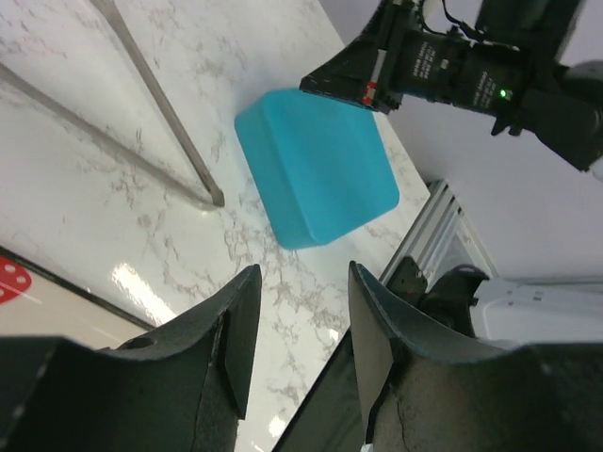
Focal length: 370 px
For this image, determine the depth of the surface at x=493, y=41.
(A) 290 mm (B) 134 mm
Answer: (A)
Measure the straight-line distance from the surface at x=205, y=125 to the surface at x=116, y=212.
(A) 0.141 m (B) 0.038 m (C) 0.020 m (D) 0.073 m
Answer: (A)
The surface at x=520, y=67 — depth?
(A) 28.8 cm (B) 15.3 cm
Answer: (A)
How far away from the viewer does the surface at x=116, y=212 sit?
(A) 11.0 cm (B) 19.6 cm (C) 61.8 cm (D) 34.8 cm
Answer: (D)
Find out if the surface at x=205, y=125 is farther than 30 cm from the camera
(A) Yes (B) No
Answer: (A)
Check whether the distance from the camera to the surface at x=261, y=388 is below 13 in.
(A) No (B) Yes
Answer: (A)
